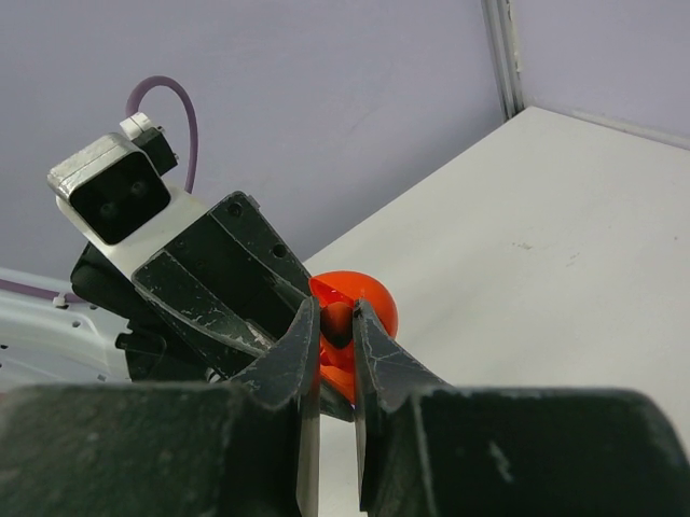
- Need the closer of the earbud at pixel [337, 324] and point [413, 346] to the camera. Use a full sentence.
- Out of the earbud at pixel [337, 324] and point [413, 346], closest to the camera is the earbud at pixel [337, 324].
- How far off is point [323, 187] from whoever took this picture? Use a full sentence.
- Point [323, 187] sits 78.6 cm from the camera.
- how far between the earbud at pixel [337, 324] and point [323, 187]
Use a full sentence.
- The actual distance between the earbud at pixel [337, 324] and point [323, 187] is close to 67.2 cm.
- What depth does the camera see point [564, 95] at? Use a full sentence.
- In camera coordinates, point [564, 95] has a depth of 73.9 cm.
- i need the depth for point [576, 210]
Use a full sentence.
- The photo places point [576, 210] at a depth of 60.1 cm.
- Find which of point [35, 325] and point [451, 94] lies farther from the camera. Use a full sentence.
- Comparing point [35, 325] with point [451, 94], the object at greater depth is point [451, 94].
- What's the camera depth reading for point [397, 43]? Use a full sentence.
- Point [397, 43] appears at a camera distance of 70.4 cm.
